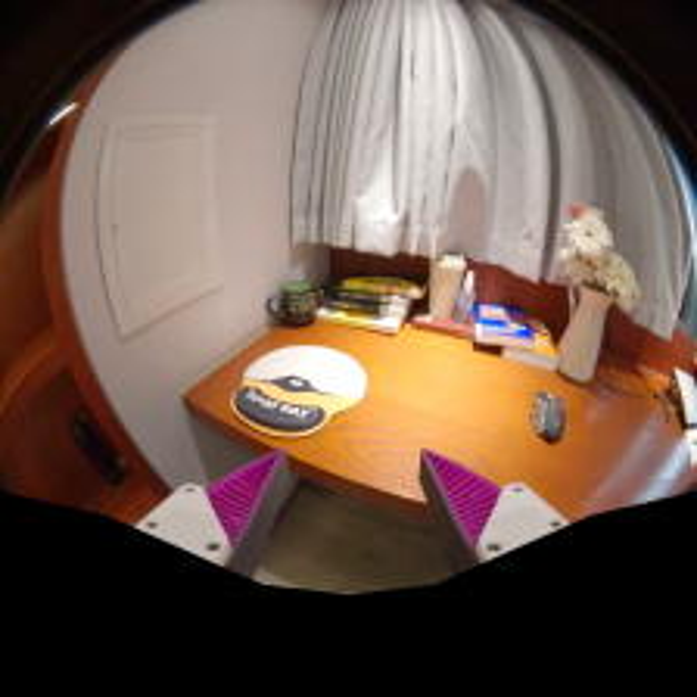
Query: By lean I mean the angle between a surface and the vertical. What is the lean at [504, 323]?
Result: approximately 84°
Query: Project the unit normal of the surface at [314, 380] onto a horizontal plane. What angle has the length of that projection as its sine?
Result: approximately 1°
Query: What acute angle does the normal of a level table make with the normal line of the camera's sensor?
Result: approximately 59°
